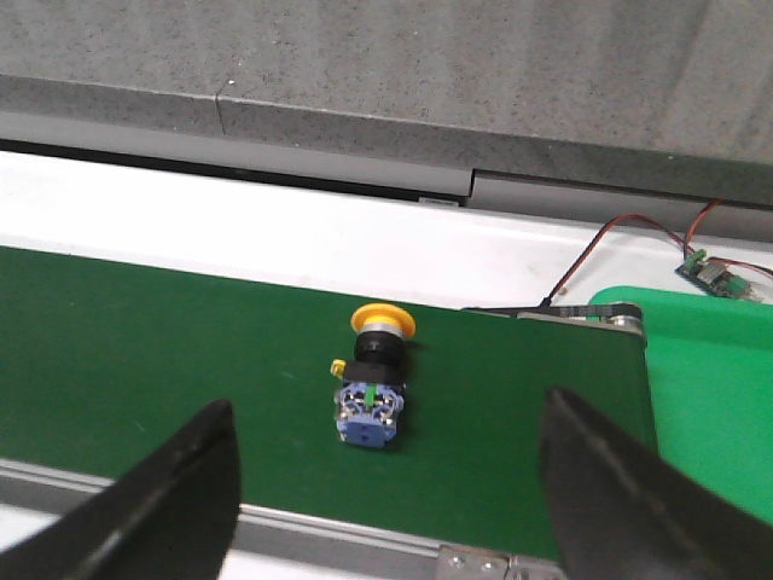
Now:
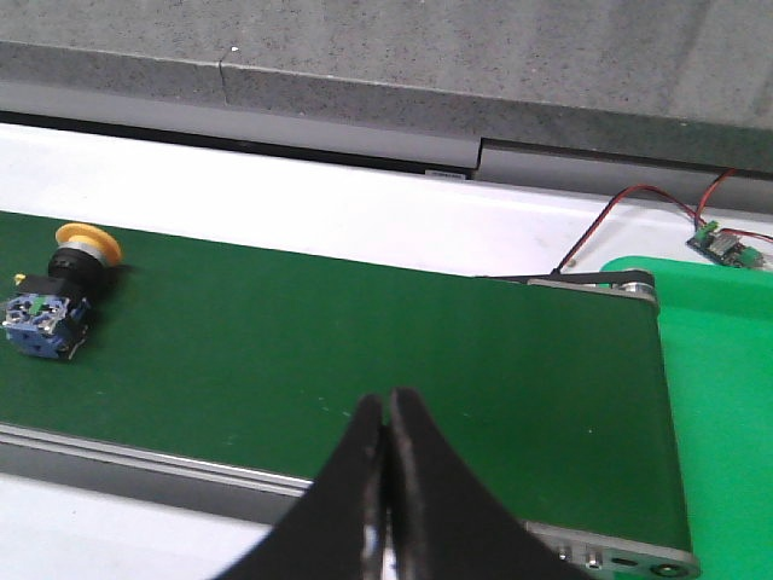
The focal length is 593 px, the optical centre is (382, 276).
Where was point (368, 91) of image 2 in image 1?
[362, 123]
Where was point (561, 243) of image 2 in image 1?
[551, 271]
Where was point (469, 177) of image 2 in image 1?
[462, 204]
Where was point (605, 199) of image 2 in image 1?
[596, 227]
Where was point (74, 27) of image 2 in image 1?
[73, 59]
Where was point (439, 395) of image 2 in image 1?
[430, 431]
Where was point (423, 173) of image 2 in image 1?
[416, 200]
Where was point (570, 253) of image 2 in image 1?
[561, 281]
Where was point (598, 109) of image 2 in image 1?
[586, 142]
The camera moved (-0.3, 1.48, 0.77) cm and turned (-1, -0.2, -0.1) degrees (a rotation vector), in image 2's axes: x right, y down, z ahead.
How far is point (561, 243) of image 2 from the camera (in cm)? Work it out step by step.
Same point in image 1: (551, 271)
Lens distortion: small
Without the rotation = (551, 271) rotated by (1, 0.2, 0.1) degrees = (553, 261)
Disparity in y = 261 - 243 = 18 px
Pixels from centre = 261 - 276 = -15 px
Depth = (focal length * move down - pixels from centre * move ahead) / disparity = (593 * 1.48 - (-15) * 0.77) / 18 = (877.64 - (-11.55)) / 18 = 889.19 / 18 = 49.4 cm
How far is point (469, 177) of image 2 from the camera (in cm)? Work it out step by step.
Same point in image 1: (462, 204)
Lens distortion: small
Without the rotation = (462, 204) rotated by (1, 0.2, 0.1) degrees = (464, 194)
Disparity in y = 194 - 177 = 17 px
Pixels from centre = 194 - 276 = -82 px
Depth = (focal length * move down - pixels from centre * move ahead) / disparity = (593 * 1.48 - (-82) * 0.77) / 17 = (877.64 - (-63.14)) / 17 = 940.78 / 17 = 55.3 cm
